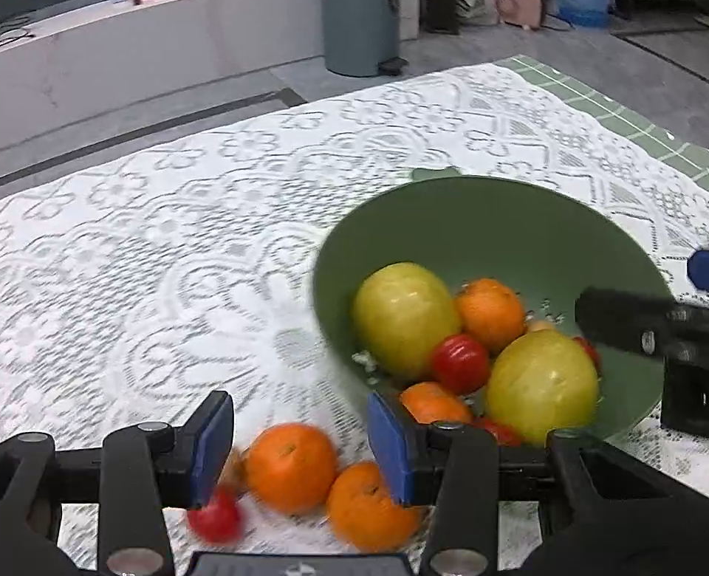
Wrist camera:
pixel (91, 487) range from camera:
86 mm
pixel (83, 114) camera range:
1471 mm
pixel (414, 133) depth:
548 mm
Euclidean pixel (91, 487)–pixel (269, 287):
301 mm
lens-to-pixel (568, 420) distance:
246 mm
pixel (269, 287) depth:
384 mm
